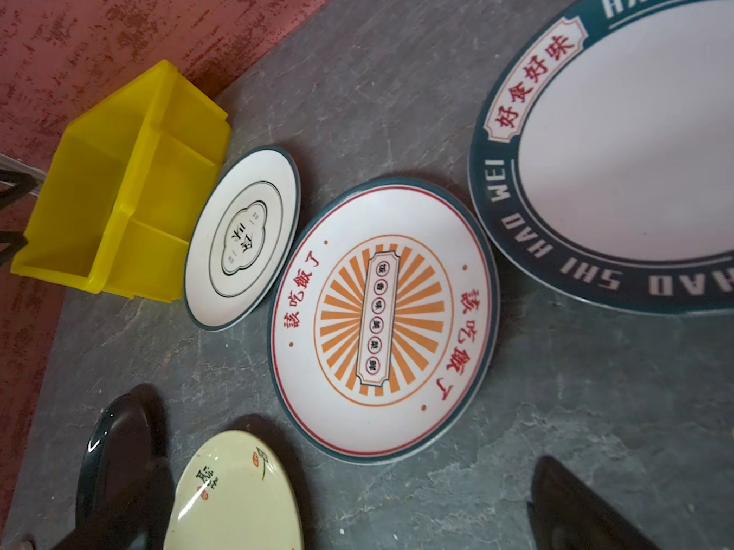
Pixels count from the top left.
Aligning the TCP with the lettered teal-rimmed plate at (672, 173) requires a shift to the right.
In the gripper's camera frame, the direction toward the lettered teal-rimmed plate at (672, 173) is up.
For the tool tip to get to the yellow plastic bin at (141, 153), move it 201 millimetres left, 24 millimetres up and 319 millimetres forward.
